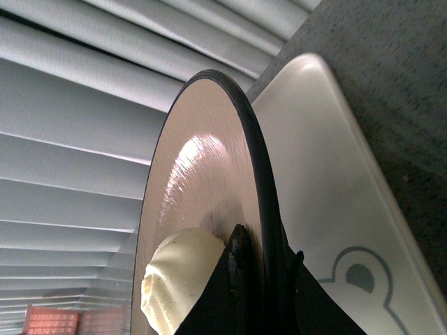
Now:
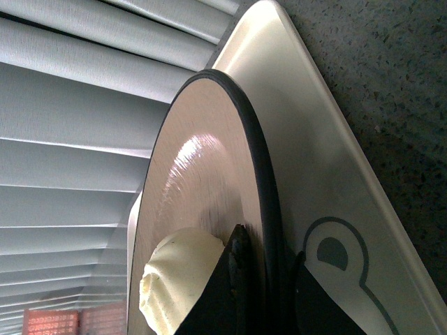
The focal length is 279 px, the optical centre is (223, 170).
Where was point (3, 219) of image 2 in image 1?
[29, 215]
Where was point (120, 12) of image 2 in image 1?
[176, 47]
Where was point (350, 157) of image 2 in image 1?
[381, 199]
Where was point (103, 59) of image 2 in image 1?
[155, 84]
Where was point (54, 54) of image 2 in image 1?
[115, 77]
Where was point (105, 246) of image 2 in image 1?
[117, 250]
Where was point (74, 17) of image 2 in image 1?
[138, 48]
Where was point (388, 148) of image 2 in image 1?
[414, 195]
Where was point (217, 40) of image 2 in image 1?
[255, 75]
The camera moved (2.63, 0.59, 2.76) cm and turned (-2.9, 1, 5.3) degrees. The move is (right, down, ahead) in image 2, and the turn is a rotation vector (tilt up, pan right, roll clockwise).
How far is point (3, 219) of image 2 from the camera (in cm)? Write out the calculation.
Same point in image 1: (29, 215)
Lens distortion: small
Without the rotation = (29, 215) rotated by (2.9, -1, -5.3) degrees = (28, 219)
Disparity in x = 28 - 3 = 25 px
Pixels from centre = 28 - 223 = -195 px
Depth = (focal length × move right - pixels from centre × move ahead) / disparity = (279 × 2.63 - (-195) × 2.76) / 25 = (733.77 - (-538.2)) / 25 = 1271.97 / 25 = 50.9 cm
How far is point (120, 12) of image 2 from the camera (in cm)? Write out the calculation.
Same point in image 1: (176, 47)
Lens distortion: small
Without the rotation = (176, 47) rotated by (2.9, -1, -5.3) degrees = (158, 35)
Disparity in x = 158 - 120 = 38 px
Pixels from centre = 158 - 223 = -65 px
Depth = (focal length × move right - pixels from centre × move ahead) / disparity = (279 × 2.63 - (-65) × 2.76) / 38 = (733.77 - (-179.4)) / 38 = 913.17 / 38 = 24.0 cm
